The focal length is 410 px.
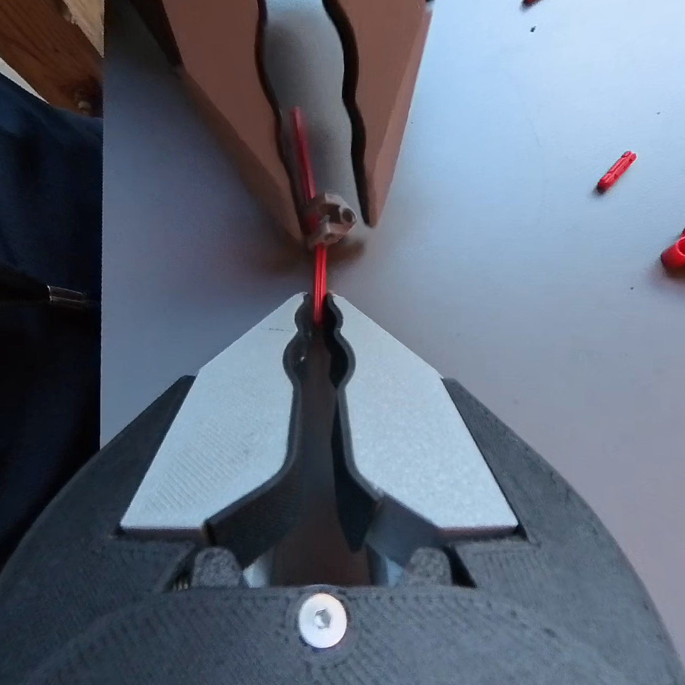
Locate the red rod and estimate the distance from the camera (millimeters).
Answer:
(318, 281), 148 millimeters

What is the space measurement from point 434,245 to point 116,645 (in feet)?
0.47

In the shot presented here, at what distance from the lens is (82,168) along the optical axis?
0.21m

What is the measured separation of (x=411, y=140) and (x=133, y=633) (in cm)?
17.4

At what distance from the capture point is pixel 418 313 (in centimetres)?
15.0

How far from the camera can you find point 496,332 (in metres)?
0.14

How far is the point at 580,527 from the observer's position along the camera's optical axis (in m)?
0.07

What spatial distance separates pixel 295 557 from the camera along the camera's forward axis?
136 millimetres

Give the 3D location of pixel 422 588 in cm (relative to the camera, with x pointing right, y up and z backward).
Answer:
(1.0, -3.2, -5.4)

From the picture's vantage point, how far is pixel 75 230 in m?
0.20

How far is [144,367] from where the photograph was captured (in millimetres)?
158

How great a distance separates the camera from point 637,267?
0.474 feet

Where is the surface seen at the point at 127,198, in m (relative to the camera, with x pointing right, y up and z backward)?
(-0.096, 0.064, -0.177)
